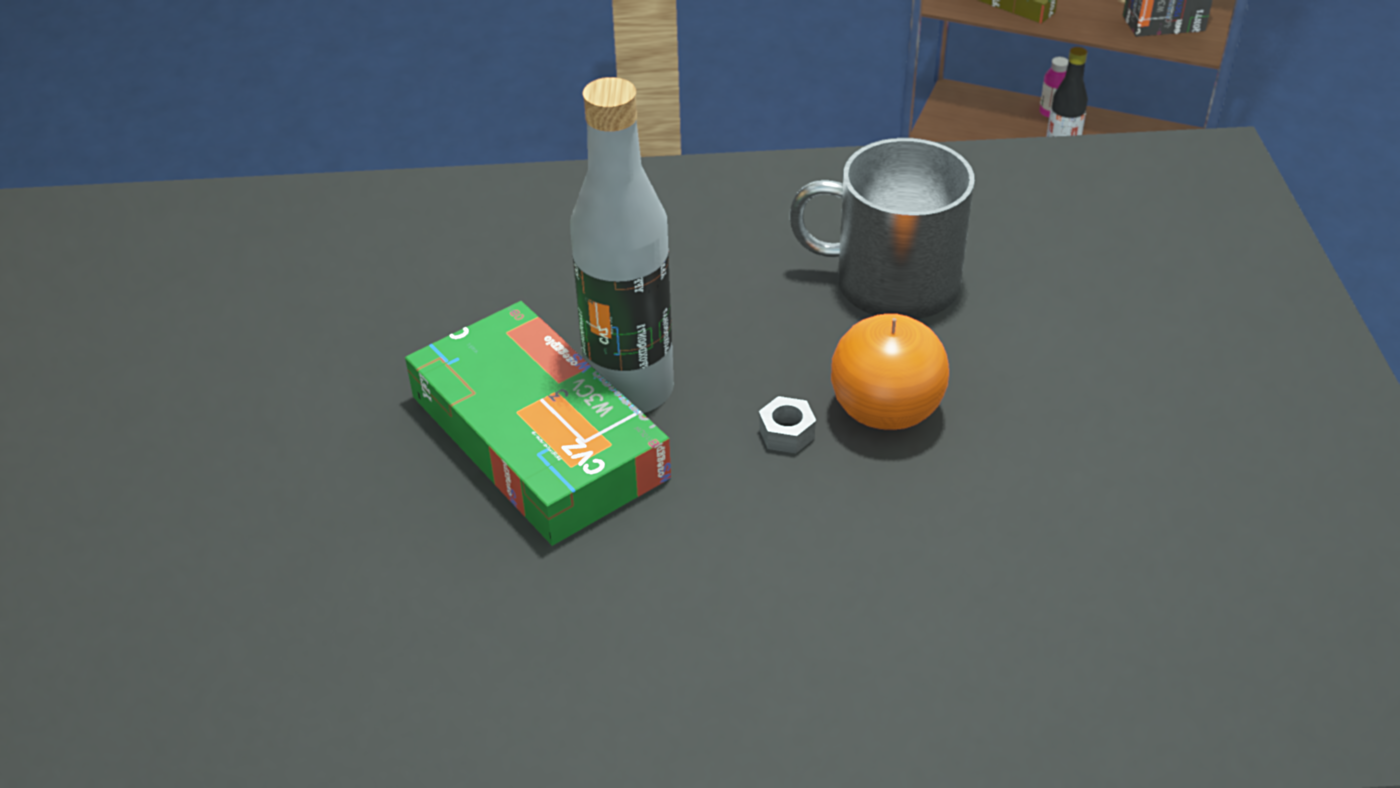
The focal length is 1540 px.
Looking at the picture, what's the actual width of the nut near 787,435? 1.4 inches
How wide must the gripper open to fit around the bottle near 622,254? 2.3 inches
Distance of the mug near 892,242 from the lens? 41.1 inches
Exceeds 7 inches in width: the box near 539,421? no
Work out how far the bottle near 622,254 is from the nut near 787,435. 6.3 inches
